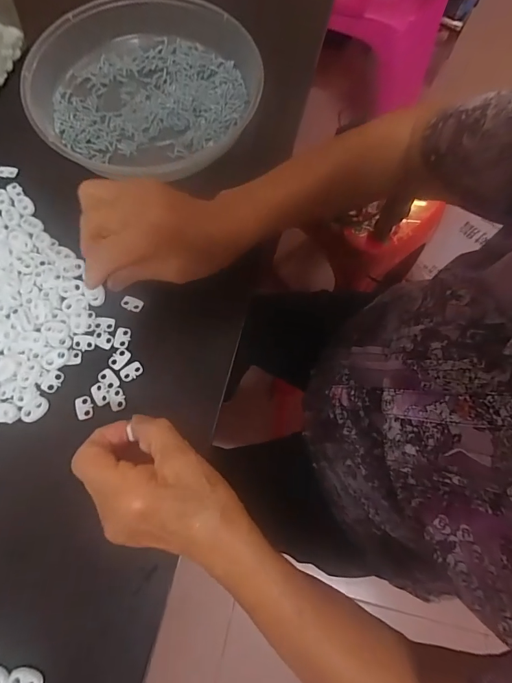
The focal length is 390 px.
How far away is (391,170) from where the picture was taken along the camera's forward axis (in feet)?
1.09

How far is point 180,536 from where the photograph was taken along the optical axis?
0.23m

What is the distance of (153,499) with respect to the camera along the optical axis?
22.2cm

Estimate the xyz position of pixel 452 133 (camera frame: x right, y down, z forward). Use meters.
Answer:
(0.148, -0.157, 0.295)

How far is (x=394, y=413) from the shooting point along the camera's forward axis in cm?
31.1

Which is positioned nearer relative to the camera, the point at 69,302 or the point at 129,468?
the point at 129,468

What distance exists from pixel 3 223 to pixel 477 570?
0.47 metres

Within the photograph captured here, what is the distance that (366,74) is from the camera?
52.30 inches

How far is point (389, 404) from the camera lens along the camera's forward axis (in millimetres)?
316

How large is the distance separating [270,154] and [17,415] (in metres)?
0.96

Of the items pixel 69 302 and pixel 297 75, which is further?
pixel 297 75

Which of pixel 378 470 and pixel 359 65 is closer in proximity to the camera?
pixel 378 470

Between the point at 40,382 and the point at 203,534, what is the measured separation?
0.629 feet

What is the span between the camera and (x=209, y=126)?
0.41m

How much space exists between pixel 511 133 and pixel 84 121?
39.3cm

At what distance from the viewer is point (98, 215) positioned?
0.900ft

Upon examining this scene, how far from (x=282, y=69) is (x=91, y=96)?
2.012 ft

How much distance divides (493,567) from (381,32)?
1.25m

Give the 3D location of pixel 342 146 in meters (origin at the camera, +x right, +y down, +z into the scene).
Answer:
(0.076, -0.173, 0.346)

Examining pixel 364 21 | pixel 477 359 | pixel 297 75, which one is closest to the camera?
pixel 477 359

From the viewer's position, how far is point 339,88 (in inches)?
53.10

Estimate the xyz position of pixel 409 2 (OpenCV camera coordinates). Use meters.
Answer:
(0.439, -0.970, 1.121)

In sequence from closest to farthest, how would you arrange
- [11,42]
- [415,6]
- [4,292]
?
1. [4,292]
2. [11,42]
3. [415,6]
